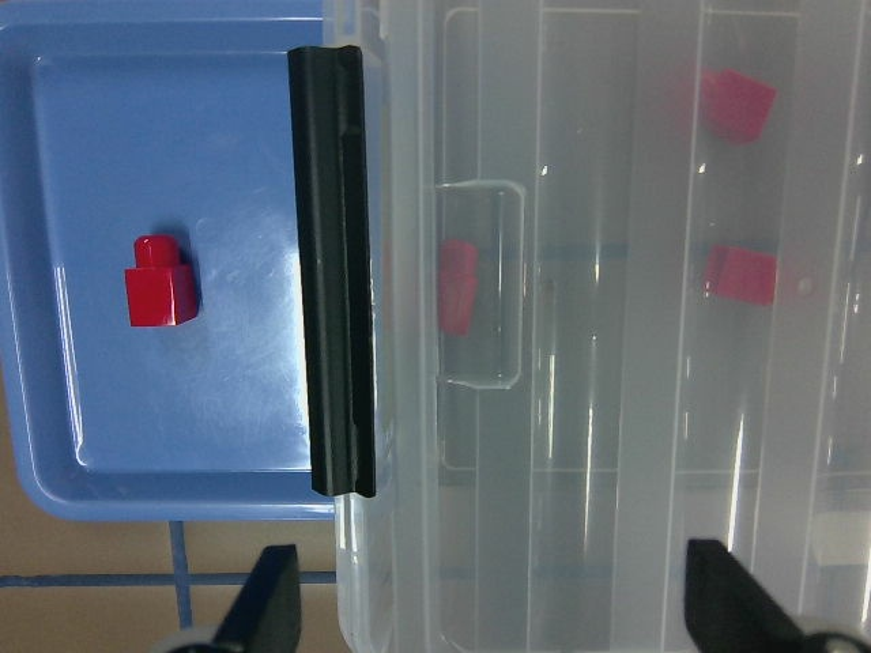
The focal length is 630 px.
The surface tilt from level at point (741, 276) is 1 deg.
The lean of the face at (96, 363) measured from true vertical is 89 deg.
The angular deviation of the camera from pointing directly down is 11 deg.
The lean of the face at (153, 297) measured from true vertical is 85 deg.
